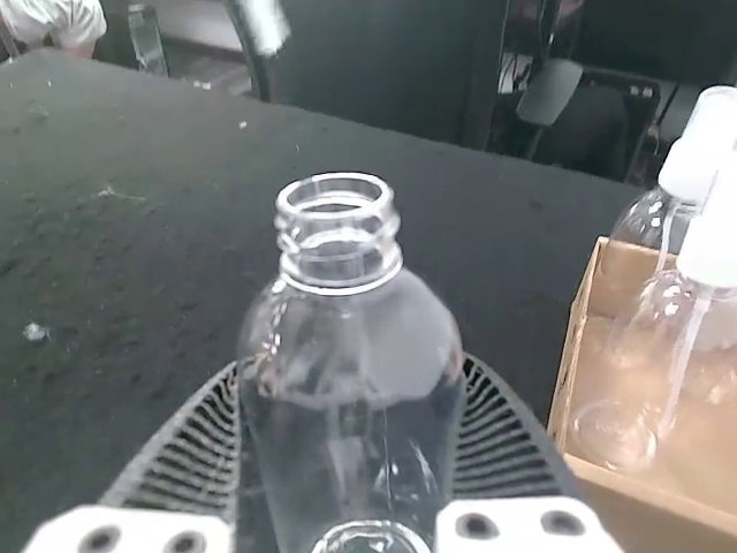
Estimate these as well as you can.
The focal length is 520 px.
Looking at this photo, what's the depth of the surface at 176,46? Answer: About 205.2 cm.
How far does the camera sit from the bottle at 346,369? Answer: About 9.9 cm.
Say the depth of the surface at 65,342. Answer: About 28.4 cm.
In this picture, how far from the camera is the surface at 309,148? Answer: About 42.9 cm.
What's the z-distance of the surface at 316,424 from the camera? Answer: About 10.1 cm.
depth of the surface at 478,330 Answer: About 28.7 cm.
